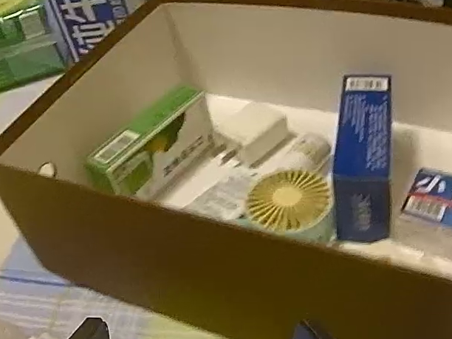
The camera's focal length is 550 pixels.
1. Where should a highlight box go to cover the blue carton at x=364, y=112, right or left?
Right
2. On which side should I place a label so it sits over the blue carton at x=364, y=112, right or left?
Right
